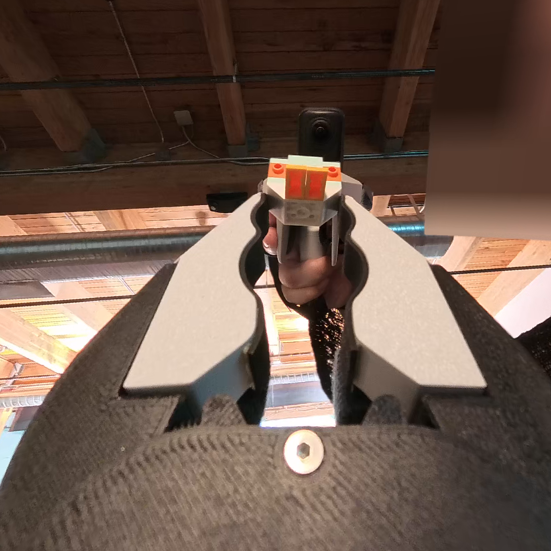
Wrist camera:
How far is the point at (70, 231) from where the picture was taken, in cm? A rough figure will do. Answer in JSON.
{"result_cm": 368}
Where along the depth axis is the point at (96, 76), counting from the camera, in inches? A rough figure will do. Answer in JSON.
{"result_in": 89}
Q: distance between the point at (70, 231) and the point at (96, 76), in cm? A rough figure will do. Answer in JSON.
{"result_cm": 192}
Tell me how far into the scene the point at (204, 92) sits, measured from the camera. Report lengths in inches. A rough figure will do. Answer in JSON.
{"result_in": 92}
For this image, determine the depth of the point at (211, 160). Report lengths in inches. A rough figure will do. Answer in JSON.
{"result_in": 99}
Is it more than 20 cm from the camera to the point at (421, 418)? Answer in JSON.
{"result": false}
